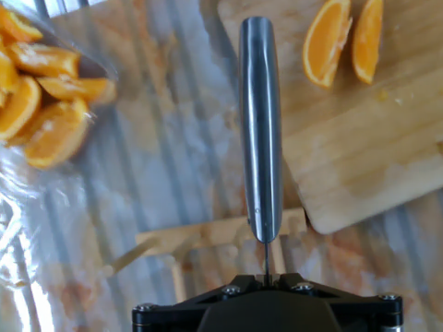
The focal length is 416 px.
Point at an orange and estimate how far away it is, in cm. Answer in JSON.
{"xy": [343, 39], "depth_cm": 35.2}
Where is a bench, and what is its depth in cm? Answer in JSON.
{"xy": [165, 158], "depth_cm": 39.8}
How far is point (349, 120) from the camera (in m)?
0.377
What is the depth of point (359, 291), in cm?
39.7
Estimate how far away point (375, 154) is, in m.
0.376
